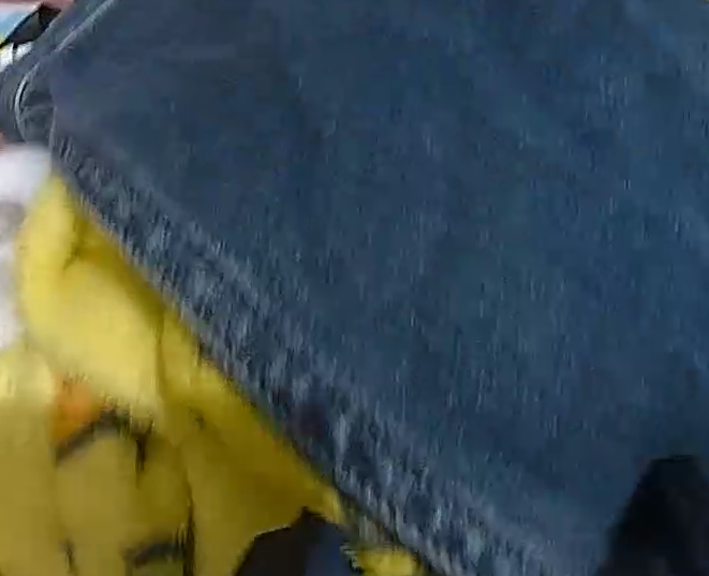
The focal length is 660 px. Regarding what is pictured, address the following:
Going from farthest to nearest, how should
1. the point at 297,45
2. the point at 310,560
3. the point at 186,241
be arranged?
the point at 297,45 → the point at 186,241 → the point at 310,560

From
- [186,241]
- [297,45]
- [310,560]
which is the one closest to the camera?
[310,560]

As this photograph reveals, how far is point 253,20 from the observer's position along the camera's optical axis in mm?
147

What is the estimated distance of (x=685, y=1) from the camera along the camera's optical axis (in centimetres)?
13.8

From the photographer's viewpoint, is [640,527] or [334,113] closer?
[640,527]

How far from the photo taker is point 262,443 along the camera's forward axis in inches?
4.38

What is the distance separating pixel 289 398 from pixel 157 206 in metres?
0.044

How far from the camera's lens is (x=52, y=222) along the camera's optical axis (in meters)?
0.136

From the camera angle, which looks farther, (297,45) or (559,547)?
(297,45)

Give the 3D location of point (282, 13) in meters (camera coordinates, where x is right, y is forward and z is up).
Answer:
(-0.019, 0.146, 0.064)

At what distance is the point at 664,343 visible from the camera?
11.0cm

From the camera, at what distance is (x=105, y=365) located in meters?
0.124

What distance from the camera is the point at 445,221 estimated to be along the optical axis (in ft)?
0.375

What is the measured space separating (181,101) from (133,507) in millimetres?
82

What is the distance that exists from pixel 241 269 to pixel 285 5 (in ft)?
0.242

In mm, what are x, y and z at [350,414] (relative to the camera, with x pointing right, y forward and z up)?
(-1, 103, -20)

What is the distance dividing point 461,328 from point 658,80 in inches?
2.95

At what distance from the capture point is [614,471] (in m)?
0.103

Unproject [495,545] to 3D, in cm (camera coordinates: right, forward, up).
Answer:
(2.1, 9.7, -4.1)

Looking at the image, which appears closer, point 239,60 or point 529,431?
point 529,431

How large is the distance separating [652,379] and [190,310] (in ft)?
0.270

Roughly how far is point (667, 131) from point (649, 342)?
0.048 m

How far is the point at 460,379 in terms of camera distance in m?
0.106
